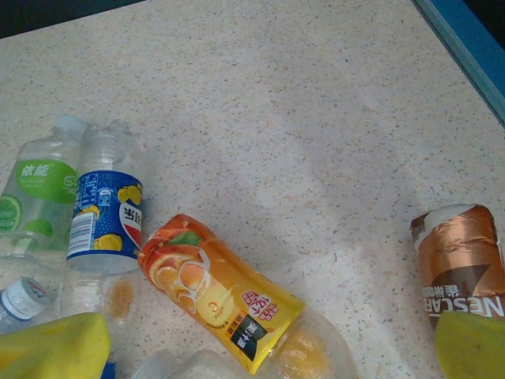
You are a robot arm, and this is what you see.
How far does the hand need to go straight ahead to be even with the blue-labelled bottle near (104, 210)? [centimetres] 17.4 cm
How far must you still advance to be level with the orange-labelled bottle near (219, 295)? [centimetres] 11.0 cm
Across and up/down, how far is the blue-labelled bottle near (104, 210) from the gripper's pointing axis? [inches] left 5.4 in, down 2.0 in
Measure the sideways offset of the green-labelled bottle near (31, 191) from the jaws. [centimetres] left 21.0 cm
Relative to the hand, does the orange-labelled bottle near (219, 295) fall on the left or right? left
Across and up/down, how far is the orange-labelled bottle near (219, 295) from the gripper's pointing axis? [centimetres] left 3.4 cm, down 8.4 cm
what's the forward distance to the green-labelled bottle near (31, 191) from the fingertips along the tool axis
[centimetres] 19.7 cm
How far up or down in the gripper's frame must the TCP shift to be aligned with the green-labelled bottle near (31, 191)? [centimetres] down 4.5 cm
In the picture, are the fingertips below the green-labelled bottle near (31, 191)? yes
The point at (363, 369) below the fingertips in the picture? yes
